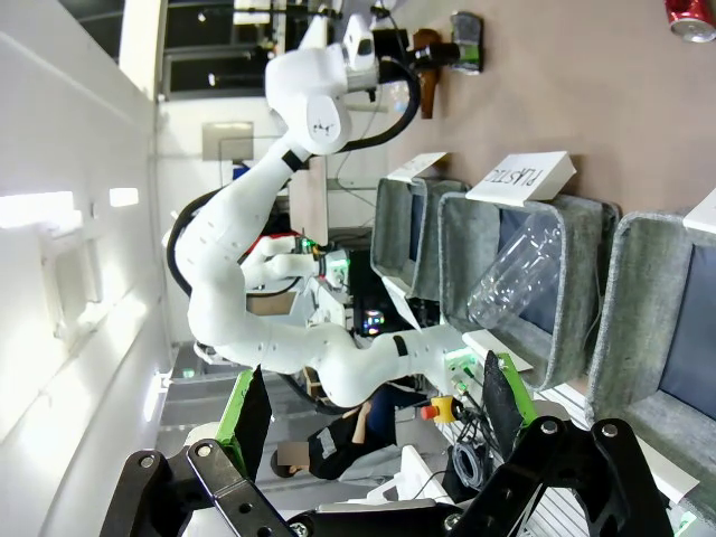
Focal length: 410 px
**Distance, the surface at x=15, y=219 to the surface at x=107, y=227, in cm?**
164.7

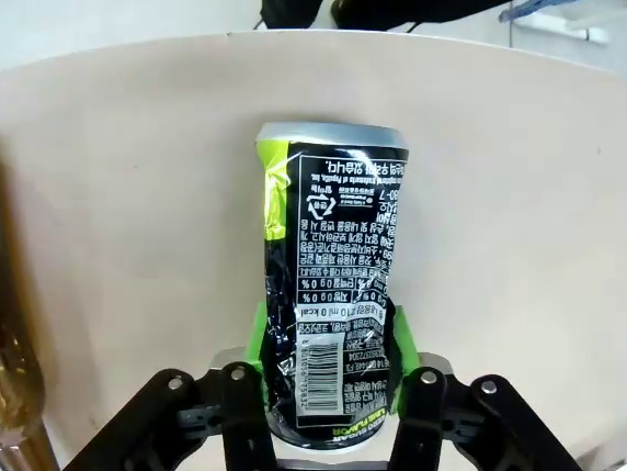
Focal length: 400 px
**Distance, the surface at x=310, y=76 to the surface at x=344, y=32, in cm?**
2.3

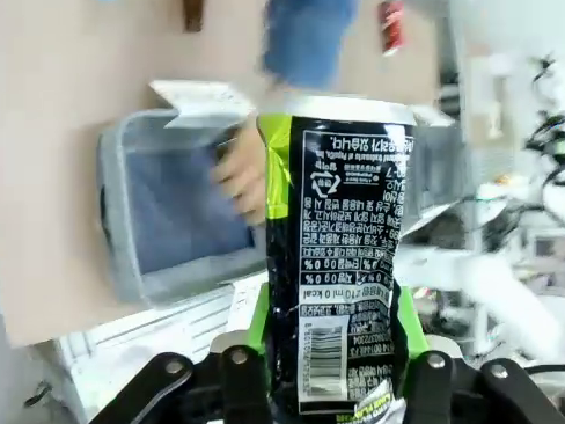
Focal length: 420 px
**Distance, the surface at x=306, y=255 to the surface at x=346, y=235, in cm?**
1.3

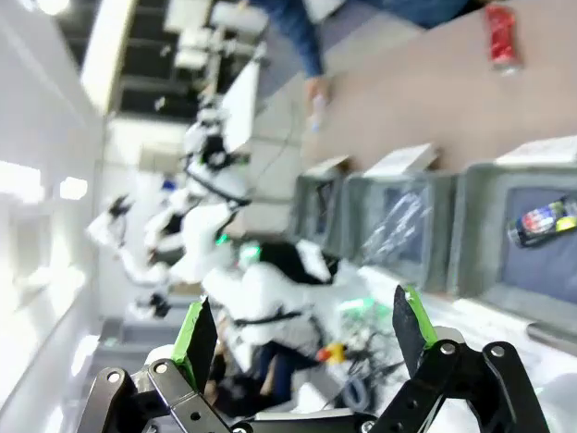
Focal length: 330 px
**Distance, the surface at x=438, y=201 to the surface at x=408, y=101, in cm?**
30.8

